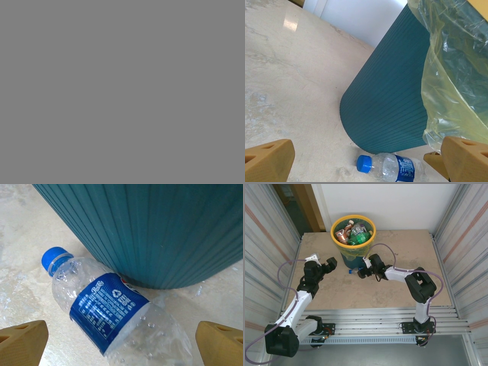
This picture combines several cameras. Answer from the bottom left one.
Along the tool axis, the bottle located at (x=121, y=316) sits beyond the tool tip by 0.9 cm.
